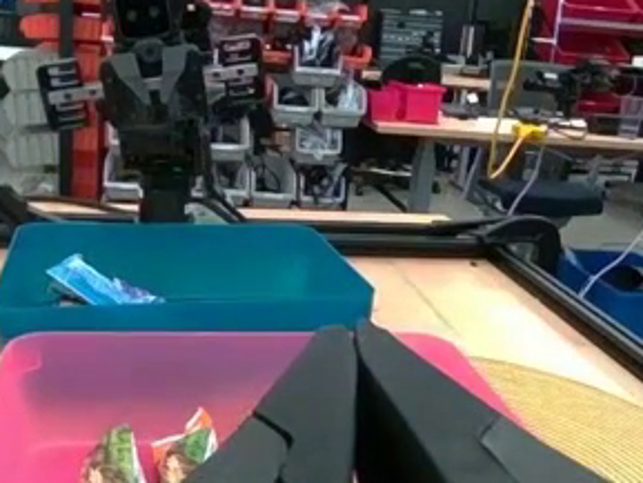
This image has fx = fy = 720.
Q: Work out which of the spot at column 421, row 32 and the spot at column 292, row 103 is closer to the camera.
A: Pretty sure it's the spot at column 292, row 103.
Q: How far does the spot at column 132, row 263 lie from the point of view of this shot?
A: Roughly 2.0 ft from the viewpoint.
Q: what is distance of the spot at column 103, row 403 to the camera
A: Its depth is about 1.4 ft.
Q: Checking: how far is the spot at column 27, row 96 from my camera right now?
A: Around 8.3 ft.
Q: Seen from the camera, which is farther off, the spot at column 452, row 156 or the spot at column 506, row 174?
A: The spot at column 452, row 156, I'd say.
